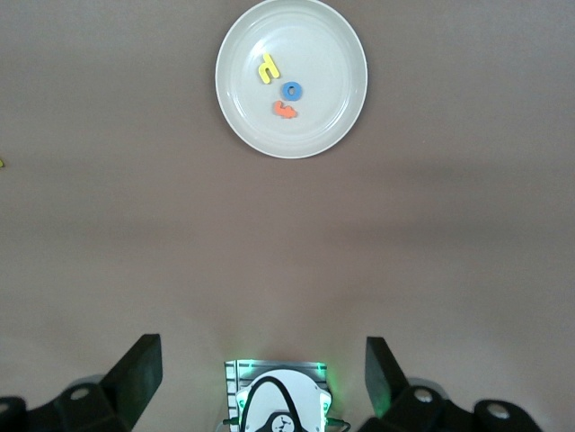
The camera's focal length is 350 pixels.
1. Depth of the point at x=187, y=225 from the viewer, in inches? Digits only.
22.0
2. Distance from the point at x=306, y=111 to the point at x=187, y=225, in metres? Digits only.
0.258
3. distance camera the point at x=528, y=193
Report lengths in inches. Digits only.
20.8
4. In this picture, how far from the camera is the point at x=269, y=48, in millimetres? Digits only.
453
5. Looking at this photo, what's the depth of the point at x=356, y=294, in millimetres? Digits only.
603
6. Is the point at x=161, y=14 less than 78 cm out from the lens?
yes
